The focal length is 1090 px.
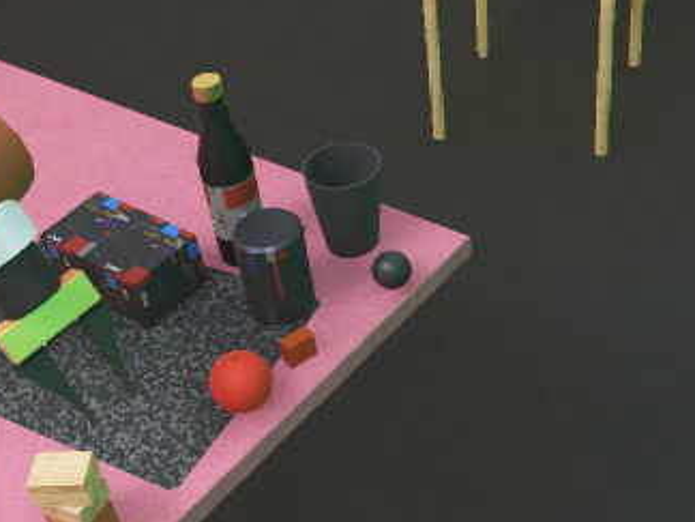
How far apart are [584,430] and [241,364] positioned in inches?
42.77

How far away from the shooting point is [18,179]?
0.875 meters

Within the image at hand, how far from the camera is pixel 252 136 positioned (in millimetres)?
2834

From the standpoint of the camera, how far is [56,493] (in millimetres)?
913

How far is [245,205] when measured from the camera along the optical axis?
120.0 cm

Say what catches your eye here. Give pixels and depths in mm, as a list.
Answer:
- bottle [224,164]: 1160 mm
- can [273,265]: 1109 mm
- block [65,480]: 909 mm
- ball [391,269]: 1164 mm

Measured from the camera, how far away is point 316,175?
48.38 inches

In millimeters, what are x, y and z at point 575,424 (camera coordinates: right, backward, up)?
(404, -1996, -292)

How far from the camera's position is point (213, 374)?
3.464ft

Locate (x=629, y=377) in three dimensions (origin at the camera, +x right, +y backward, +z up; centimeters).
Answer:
(51.2, -206.7, -21.4)

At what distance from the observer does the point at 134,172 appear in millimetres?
1427

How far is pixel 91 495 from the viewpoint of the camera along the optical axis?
0.920m
